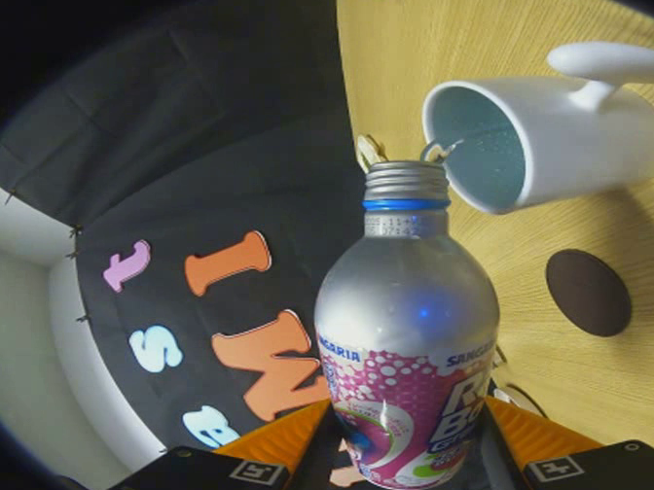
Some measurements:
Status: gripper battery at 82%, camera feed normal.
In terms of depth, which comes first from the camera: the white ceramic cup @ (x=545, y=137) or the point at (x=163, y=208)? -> white ceramic cup @ (x=545, y=137)
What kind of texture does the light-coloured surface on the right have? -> It has a fine wood grain running through it.
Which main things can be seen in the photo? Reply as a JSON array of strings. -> ["silver bottle", "white cup", "dark round disc", "wooden surface", "black cloth", "colourful letters", "gripper fingers"]
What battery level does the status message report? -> The gripper battery is at 82%.
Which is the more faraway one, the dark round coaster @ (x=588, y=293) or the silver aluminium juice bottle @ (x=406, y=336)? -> dark round coaster
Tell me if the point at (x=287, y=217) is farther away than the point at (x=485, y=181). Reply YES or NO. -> YES
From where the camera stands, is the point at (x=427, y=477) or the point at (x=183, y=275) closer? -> point at (x=427, y=477)
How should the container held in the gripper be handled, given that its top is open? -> Keep it upright with a steady, gentle grip so that nothing inside spills.
